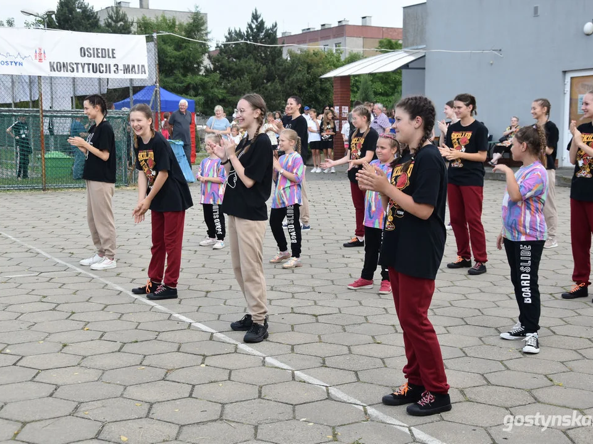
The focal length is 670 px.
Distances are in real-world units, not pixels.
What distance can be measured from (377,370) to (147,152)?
3035mm

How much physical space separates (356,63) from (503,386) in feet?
71.4

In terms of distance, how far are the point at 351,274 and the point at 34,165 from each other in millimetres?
10410

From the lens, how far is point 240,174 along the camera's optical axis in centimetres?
485

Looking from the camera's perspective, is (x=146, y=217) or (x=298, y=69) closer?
(x=146, y=217)

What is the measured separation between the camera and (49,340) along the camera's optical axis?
498cm

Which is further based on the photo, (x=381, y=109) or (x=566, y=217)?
(x=381, y=109)

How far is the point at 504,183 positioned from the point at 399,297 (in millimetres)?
13613

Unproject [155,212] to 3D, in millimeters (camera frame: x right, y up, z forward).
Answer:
(-1289, 88, 6153)

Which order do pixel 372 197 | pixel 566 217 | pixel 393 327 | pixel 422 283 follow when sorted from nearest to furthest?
1. pixel 422 283
2. pixel 393 327
3. pixel 372 197
4. pixel 566 217

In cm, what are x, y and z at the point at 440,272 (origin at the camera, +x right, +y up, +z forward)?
(156, -55, 729)

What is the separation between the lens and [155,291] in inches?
243

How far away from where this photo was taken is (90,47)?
48.3 ft

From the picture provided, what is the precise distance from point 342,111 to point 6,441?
71.7 ft

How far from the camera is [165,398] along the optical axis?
3936 mm

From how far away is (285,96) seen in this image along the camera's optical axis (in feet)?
167

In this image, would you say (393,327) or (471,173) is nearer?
(393,327)

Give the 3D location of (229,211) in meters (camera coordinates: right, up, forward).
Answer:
(-0.50, 0.08, 5.03)

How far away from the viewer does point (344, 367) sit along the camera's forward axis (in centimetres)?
446

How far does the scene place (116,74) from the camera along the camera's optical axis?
49.2 ft

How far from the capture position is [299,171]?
24.7 feet

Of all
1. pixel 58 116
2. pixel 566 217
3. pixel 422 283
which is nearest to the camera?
pixel 422 283

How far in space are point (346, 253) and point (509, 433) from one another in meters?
4.90
